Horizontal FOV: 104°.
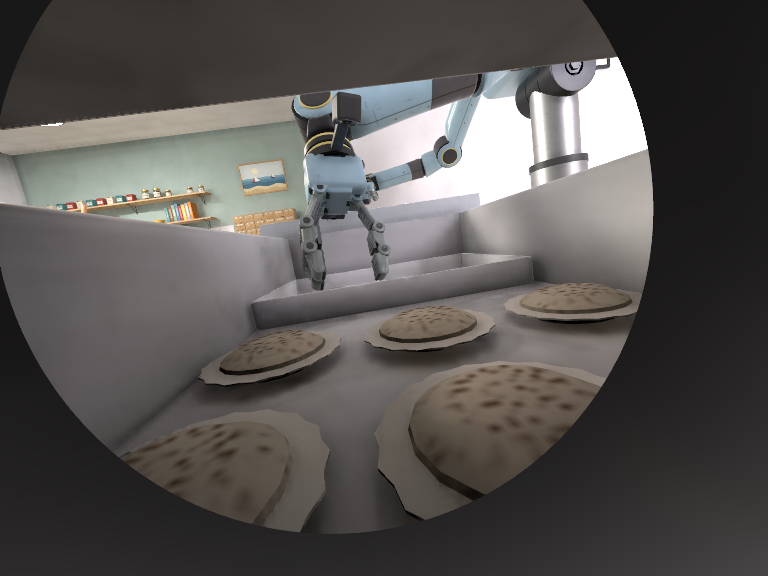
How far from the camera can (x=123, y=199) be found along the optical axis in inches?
159.33

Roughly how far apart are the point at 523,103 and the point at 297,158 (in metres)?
4.155

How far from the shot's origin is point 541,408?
68mm

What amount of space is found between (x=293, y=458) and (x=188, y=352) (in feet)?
0.380

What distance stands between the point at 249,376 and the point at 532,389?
0.378 ft

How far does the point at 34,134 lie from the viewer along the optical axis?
11.623 ft

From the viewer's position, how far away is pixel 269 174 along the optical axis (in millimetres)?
4282

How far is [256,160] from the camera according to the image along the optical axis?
4.249 metres

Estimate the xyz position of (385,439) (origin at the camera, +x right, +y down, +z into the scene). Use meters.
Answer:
(0.000, 0.039, 0.077)

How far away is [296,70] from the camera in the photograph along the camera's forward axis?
0.063m

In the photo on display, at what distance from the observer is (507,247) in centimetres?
32.6

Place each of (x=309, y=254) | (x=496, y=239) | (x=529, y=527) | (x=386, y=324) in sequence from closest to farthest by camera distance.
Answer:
(x=529, y=527) → (x=386, y=324) → (x=309, y=254) → (x=496, y=239)

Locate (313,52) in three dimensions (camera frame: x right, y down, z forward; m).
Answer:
(-0.014, -0.046, 0.059)

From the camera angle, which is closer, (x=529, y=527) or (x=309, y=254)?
(x=529, y=527)

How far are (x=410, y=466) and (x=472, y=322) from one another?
99mm

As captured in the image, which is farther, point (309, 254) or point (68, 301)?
point (309, 254)

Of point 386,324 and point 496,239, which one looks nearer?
point 386,324

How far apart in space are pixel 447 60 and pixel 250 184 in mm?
4844

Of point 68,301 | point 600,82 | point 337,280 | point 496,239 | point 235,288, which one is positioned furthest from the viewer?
point 600,82

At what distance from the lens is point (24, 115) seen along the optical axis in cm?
6.4

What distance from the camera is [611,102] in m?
1.539

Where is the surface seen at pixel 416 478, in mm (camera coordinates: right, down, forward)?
(7, 40, 63)

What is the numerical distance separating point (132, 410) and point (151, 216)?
5.302 meters
